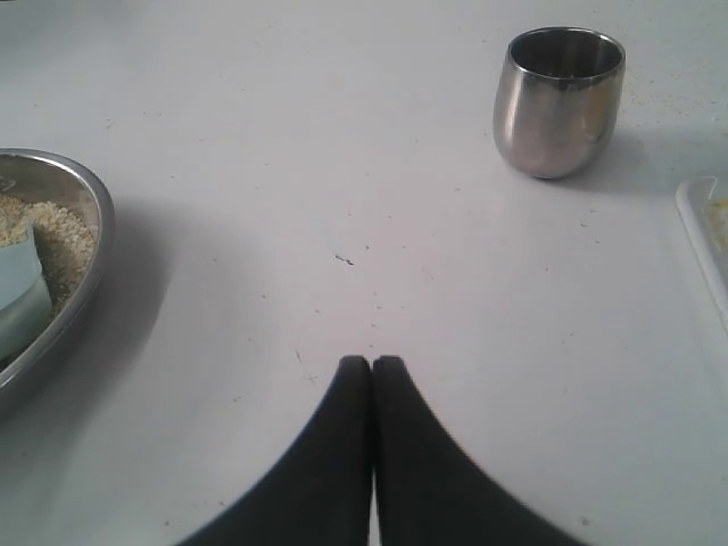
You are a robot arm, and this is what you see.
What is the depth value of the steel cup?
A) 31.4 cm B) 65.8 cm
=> A) 31.4 cm
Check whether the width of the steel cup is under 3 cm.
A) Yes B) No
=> B) No
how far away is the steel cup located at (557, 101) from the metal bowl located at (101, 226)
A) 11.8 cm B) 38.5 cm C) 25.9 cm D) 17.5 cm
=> C) 25.9 cm
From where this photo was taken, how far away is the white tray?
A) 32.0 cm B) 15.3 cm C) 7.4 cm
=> A) 32.0 cm
